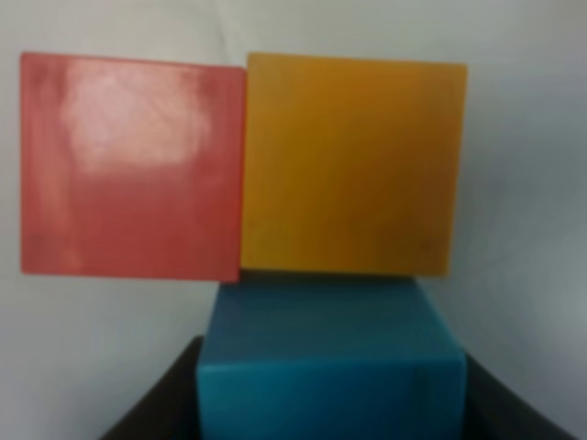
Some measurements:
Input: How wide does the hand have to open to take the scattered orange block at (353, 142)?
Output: about 39 mm
